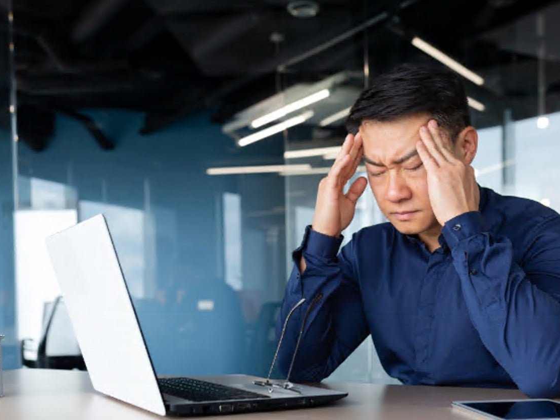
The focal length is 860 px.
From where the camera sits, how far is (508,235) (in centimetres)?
173

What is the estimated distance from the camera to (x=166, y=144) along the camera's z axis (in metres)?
4.36

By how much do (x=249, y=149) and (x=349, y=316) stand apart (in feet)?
8.22

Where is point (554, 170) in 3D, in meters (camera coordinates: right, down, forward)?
(1.33, -0.19, 4.17)

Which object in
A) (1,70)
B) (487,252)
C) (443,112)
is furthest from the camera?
(1,70)

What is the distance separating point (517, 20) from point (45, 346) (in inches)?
113

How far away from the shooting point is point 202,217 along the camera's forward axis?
4.35m

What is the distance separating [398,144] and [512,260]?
0.37 meters

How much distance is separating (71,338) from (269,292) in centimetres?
101

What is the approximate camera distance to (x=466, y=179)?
1.65 m

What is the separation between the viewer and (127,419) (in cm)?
120

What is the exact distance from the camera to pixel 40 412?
1294 millimetres

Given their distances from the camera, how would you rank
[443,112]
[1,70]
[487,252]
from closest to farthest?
[487,252], [443,112], [1,70]

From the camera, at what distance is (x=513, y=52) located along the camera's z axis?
434 centimetres

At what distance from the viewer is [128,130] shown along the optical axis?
434cm

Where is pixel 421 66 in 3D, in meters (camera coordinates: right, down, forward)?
(0.31, -0.31, 1.87)

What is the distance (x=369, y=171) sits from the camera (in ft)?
5.90

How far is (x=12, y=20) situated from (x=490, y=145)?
2466 mm

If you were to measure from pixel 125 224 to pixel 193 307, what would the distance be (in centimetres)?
54

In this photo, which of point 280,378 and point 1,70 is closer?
point 280,378

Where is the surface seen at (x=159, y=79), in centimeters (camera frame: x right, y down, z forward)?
(-61, -66, 435)

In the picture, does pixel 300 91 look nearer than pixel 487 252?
No

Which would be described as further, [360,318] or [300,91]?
[300,91]
